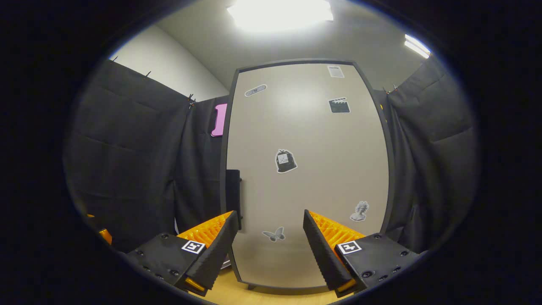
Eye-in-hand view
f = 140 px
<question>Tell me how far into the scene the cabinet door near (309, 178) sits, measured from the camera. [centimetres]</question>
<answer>Estimated at 26 cm.</answer>
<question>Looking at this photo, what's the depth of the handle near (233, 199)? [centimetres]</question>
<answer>27 cm from the camera.</answer>
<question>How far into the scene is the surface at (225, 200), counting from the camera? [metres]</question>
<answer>The camera is 0.27 m from the surface at (225, 200).</answer>
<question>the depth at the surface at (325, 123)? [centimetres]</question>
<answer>The depth is 27 cm.</answer>
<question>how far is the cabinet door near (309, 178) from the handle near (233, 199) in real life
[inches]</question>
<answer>7 in or so.</answer>
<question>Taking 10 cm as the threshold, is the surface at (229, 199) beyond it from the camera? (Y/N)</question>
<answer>Y.</answer>
